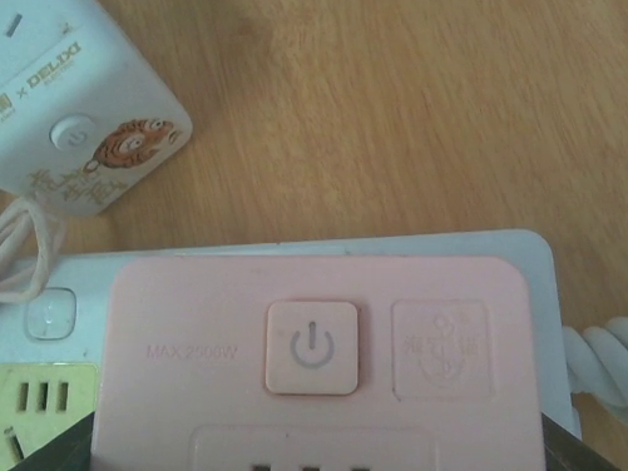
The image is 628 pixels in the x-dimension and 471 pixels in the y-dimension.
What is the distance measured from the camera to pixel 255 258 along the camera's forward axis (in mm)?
70

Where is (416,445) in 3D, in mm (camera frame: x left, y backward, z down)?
(-14, -64, 28)

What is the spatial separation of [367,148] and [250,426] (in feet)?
0.417

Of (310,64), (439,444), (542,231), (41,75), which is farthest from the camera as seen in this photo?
(310,64)

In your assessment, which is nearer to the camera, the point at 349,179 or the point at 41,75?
the point at 41,75

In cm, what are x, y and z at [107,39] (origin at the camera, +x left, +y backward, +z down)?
(5.7, -13.5, -5.4)

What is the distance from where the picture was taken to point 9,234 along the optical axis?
0.147 metres

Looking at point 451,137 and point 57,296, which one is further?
point 451,137

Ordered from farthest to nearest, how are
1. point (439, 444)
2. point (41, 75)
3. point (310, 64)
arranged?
point (310, 64), point (41, 75), point (439, 444)

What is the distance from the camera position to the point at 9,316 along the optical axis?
148 millimetres

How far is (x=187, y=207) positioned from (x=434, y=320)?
131mm

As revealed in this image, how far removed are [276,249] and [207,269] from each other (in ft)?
0.232

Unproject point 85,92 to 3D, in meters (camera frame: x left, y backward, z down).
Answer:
(0.063, -0.135, -0.039)

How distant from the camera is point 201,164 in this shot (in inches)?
7.24

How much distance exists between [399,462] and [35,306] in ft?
0.416

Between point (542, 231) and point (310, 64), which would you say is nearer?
point (542, 231)

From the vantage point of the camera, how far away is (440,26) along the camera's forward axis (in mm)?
182

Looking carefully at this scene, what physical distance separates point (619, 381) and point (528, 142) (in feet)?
0.265

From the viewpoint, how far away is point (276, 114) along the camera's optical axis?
0.603ft

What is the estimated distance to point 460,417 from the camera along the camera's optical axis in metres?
0.065

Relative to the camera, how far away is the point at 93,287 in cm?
14.6

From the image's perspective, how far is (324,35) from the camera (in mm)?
188

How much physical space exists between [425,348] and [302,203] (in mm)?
112
